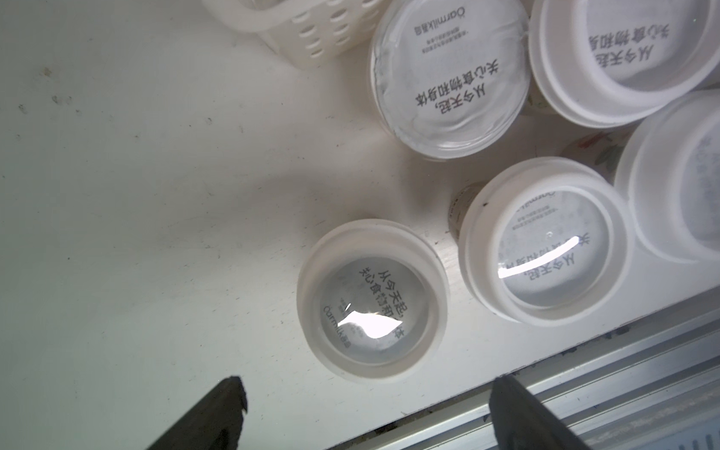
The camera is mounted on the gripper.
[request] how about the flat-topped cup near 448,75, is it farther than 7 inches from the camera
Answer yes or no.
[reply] no
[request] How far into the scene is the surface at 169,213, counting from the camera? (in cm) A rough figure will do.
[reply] roughly 20 centimeters
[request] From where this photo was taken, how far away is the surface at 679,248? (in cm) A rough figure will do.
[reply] roughly 12 centimeters
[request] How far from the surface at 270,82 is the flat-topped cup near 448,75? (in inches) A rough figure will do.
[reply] roughly 4 inches
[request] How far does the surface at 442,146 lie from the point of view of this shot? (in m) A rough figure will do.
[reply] roughly 0.13 meters
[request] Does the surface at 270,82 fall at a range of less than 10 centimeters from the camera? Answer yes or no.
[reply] no
